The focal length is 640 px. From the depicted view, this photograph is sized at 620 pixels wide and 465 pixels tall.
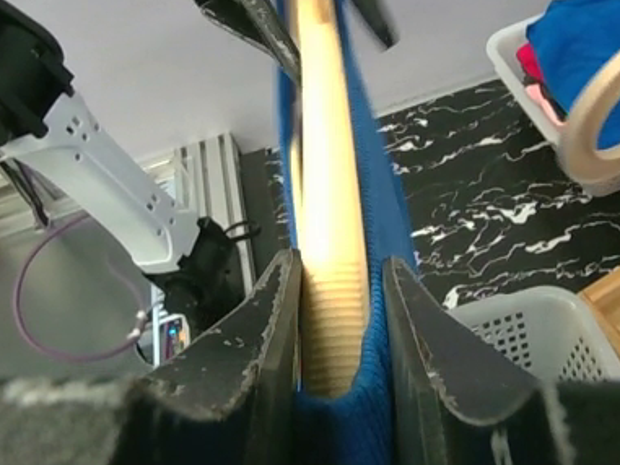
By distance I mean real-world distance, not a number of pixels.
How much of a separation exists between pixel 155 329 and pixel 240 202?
20.0 centimetres

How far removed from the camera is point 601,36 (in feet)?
2.368

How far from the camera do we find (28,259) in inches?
36.24

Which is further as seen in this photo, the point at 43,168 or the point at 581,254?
the point at 581,254

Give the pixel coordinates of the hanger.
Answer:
[324, 112]

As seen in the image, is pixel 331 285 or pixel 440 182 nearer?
pixel 331 285

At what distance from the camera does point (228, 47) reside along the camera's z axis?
852 mm

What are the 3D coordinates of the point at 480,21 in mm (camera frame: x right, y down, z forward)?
(246, -304, 883)

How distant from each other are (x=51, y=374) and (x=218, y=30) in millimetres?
473

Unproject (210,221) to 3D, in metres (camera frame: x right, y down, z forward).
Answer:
(-0.103, -0.012, 0.680)

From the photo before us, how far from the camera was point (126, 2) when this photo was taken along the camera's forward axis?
0.779 metres

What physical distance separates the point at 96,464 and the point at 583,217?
753mm

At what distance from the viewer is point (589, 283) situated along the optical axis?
0.664m

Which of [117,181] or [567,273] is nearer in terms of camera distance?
[117,181]

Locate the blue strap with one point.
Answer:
(379,226)

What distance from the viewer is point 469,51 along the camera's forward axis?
91.3cm

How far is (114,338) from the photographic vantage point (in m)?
0.797

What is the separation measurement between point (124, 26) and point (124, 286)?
330 millimetres

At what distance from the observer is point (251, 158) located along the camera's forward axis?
0.937m
